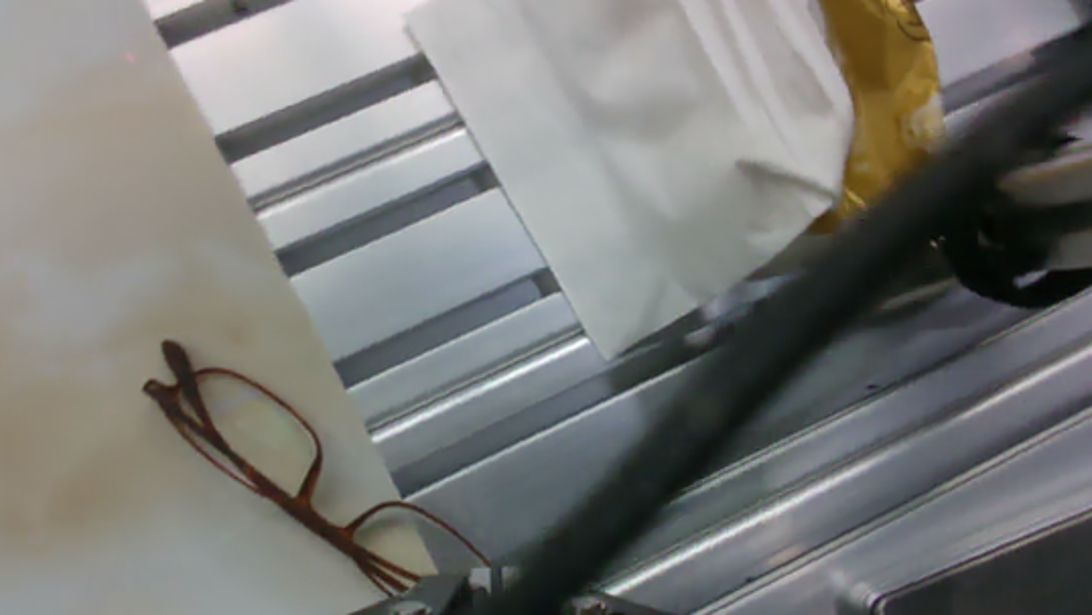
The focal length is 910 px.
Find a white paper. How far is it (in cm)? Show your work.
Pixel: (650, 94)
Endpoints: (503, 189), (808, 11)
Size in the image = √((808 - 503)² + (189 - 11)²) = 353 px
Real size ≈ 10.3 cm
Depth = focal length × real size / size in the image = 910 × 10.3 / 353 = 26.6 cm
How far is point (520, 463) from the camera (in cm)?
29.5
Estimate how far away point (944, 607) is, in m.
0.293
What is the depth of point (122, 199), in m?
0.280
